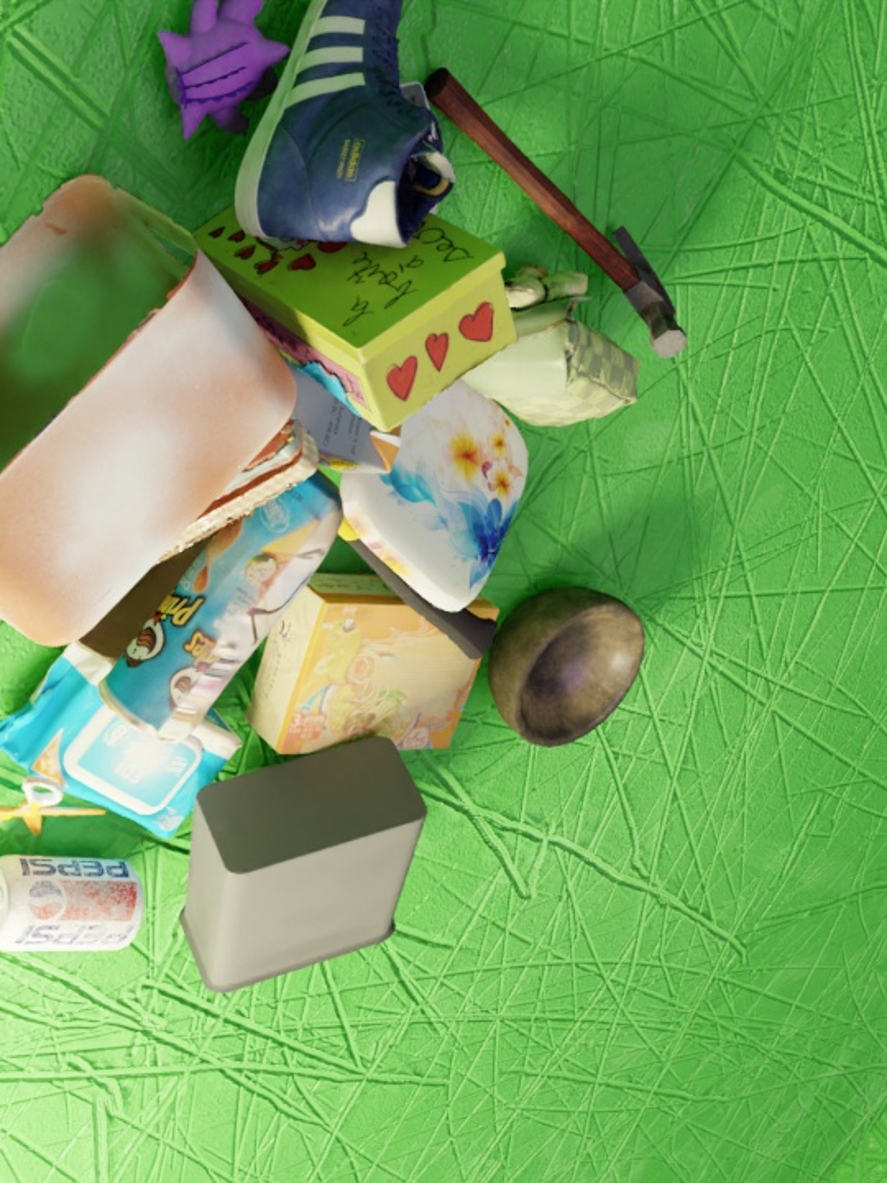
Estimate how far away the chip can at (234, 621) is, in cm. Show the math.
Edges: (322, 476), (136, 724)
True size across the view: about 22.9 cm
Size in pixels = sqrt((322 - 136)^2 + (724 - 476)^2) = 310 px
Focal length: about 1510 px
Depth = focal length * true size / size in pixels = 1510 * 22.9 / 310 = 111.5 cm
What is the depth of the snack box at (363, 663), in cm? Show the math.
Edges: (258, 663), (481, 663)
True size across the view: about 19.4 cm
Size in pixels = 481 - 258 = 223 px
Depth = focal length * true size / size in pixels = 1510 * 19.4 / 223 = 131.4 cm
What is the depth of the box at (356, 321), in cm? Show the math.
Edges: (212, 261), (506, 261)
True size across the view: about 20.0 cm
Size in pixels = 506 - 212 = 294 px
Depth = focal length * true size / size in pixels = 1510 * 20.0 / 294 = 102.7 cm
